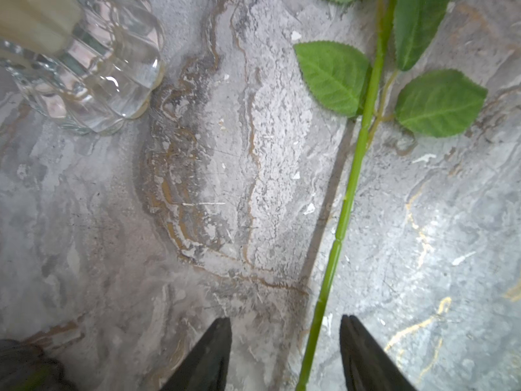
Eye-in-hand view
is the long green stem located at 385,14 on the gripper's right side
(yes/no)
yes

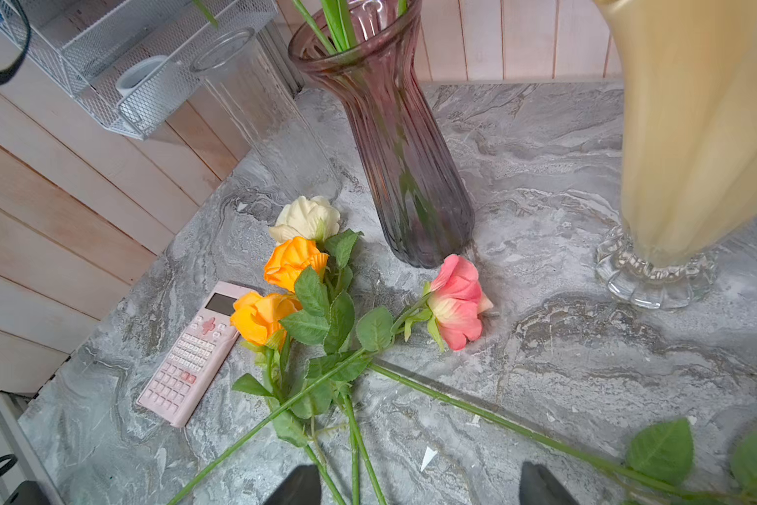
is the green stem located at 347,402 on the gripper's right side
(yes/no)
no

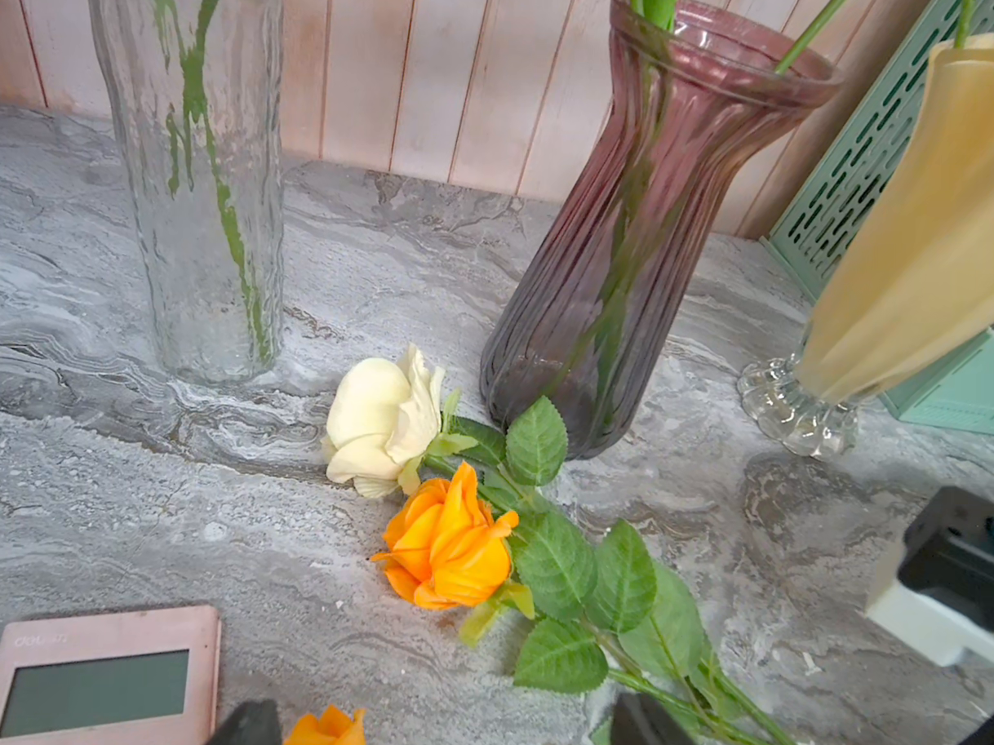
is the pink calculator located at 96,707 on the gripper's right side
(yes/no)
no

